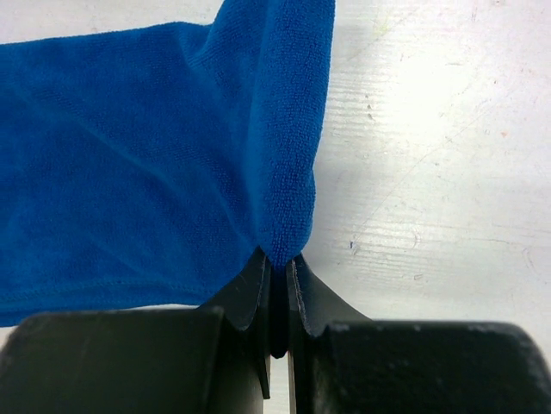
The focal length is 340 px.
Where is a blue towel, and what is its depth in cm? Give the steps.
Pixel: (159, 144)
Opposite edges: (167, 24), (167, 302)
Span in the image = 302 - 24 = 278 px
Physical span ≈ 15.1 cm
Distance = focal length * physical span / span in the image = 340 * 15.1 / 278 = 18.5 cm
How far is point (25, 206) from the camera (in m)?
0.194
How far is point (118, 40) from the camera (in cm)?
17.3
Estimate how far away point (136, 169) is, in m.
0.187
